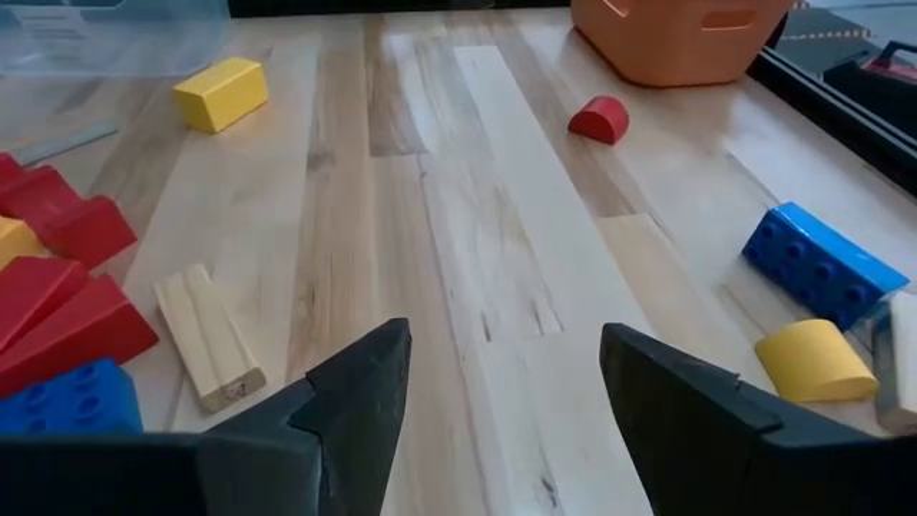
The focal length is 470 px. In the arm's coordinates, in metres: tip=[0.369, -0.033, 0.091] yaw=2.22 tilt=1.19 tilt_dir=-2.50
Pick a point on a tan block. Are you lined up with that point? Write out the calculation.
Tan block: at (209, 337)
Going straight down, the gripper lands at: (489, 498)
Gap right in the picture ≈ -0.122 m
Gap up in the picture ≈ 0.060 m
Picture right, in the arm's axes = (cos(yaw), sin(yaw)) = (cos(2.22), sin(2.22)) = (-0.605, 0.797)
Picture up, in the arm's axes = (-sin(yaw), cos(yaw)) = (-0.797, -0.605)
Move = gap right × picture right + gap up × picture up = -0.122 × (-0.605, 0.797) + 0.060 × (-0.797, -0.605) = (0.026, -0.134) m
Target = tip + move = (0.369, -0.033) + (0.026, -0.134) = (0.395, -0.167) m
Length of the move = √(0.026² + (-0.134)²) = 0.136 m
Lined up (within 0.02 m)? 0.136 ≥ 0.02, so no
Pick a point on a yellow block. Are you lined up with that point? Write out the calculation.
Yellow block: at (222, 92)
Going straight down, the gripper lands at: (489, 498)
Gap right in the picture ≈ -0.185 m
Gap up in the picture ≈ 0.259 m
Picture right, in the arm's axes = (cos(yaw), sin(yaw)) = (cos(2.22), sin(2.22)) = (-0.605, 0.797)
Picture up, in the arm's axes = (-sin(yaw), cos(yaw)) = (-0.797, -0.605)
Move = gap right × picture right + gap up × picture up = -0.185 × (-0.605, 0.797) + 0.259 × (-0.797, -0.605) = (-0.094, -0.304) m
Target = tip + move = (0.369, -0.033) + (-0.094, -0.304) = (0.275, -0.337) m
Length of the move = √((-0.094)² + (-0.304)²) = 0.318 m
Lined up (within 0.02 m)? 0.318 ≥ 0.02, so no
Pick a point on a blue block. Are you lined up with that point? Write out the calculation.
Blue block: at (824, 265)
Going straight down, the gripper lands at: (489, 498)
Gap right in the picture ≈ 0.166 m
Gap up in the picture ≈ 0.098 m
Picture right, in the arm's axes = (cos(yaw), sin(yaw)) = (cos(2.22), sin(2.22)) = (-0.605, 0.797)
Picture up, in the arm's axes = (-sin(yaw), cos(yaw)) = (-0.797, -0.605)
Move = gap right × picture right + gap up × picture up = 0.166 × (-0.605, 0.797) + 0.098 × (-0.797, -0.605) = (-0.179, 0.073) m
Target = tip + move = (0.369, -0.033) + (-0.179, 0.073) = (0.190, 0.040) m
Length of the move = √((-0.179)² + 0.073²) = 0.193 m
Lined up (within 0.02 m)? 0.193 ≥ 0.02, so no
